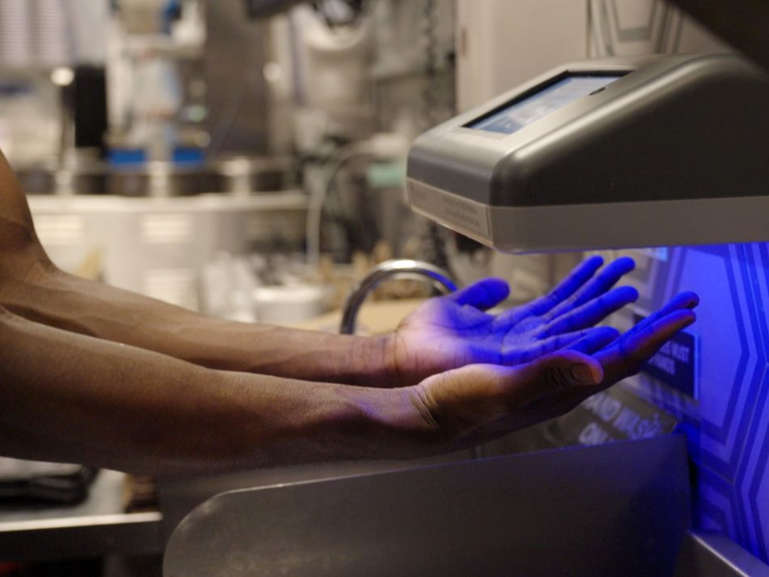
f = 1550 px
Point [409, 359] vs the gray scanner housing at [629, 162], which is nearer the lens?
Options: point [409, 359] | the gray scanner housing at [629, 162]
the gray scanner housing at [629, 162]
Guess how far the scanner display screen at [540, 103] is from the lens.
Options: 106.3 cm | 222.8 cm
106.3 cm
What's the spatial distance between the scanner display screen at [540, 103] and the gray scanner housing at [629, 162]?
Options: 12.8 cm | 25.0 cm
12.8 cm
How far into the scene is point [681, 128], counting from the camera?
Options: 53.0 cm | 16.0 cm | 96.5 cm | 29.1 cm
96.5 cm
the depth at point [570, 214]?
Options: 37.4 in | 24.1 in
37.4 in
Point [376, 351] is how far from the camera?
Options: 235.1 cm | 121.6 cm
121.6 cm
